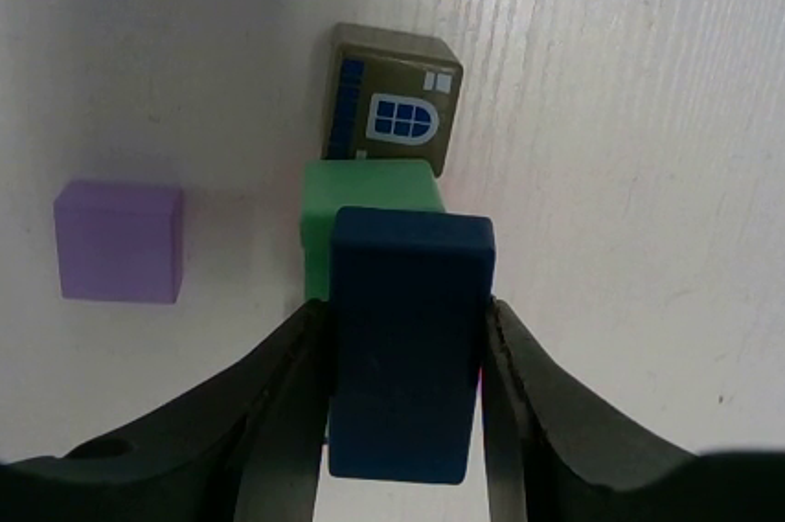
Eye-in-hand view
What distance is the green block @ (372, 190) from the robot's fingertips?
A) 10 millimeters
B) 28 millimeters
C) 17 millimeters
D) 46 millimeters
B
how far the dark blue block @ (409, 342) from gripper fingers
9 millimeters
